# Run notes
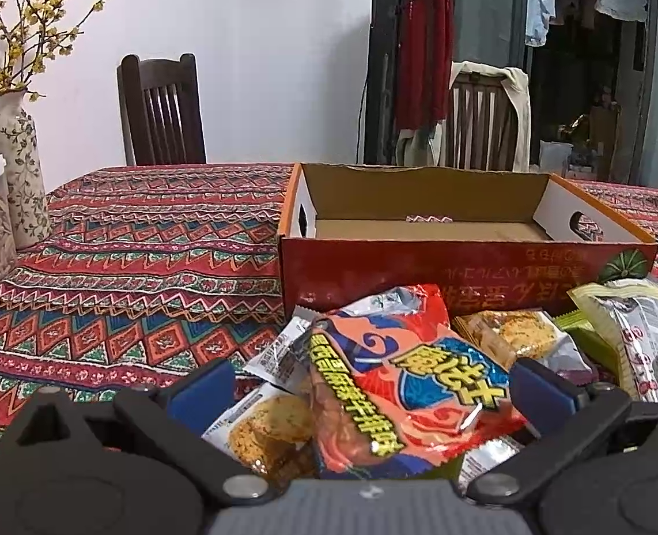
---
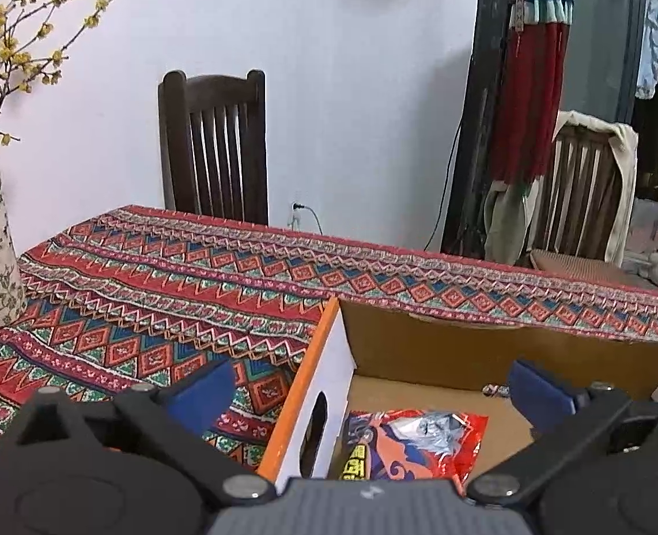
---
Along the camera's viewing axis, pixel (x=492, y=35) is 1.3 m out.
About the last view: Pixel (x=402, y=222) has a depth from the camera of 1.9 m.
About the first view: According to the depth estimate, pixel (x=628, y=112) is 3.0 m from the camera.
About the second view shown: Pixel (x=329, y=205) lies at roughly 1.9 m from the camera.
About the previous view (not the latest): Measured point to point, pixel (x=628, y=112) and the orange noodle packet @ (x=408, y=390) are 4.1 m apart.
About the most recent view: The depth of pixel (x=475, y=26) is 1.4 m.
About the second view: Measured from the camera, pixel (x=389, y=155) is 1.8 m away.
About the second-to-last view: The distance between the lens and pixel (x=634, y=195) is 0.7 m.
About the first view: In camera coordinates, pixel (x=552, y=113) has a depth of 3.3 m.
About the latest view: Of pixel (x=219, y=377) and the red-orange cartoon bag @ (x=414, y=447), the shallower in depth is pixel (x=219, y=377).
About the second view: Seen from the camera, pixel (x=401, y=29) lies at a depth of 1.6 m.
